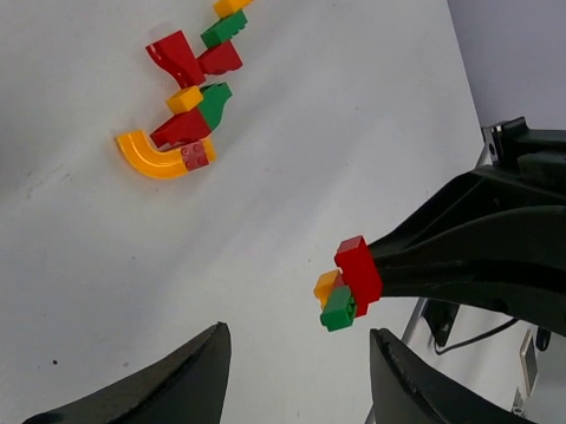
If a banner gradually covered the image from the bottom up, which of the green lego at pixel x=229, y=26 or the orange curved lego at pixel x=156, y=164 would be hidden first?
The orange curved lego
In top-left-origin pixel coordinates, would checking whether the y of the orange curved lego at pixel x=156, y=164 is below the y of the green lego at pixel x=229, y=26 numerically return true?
No
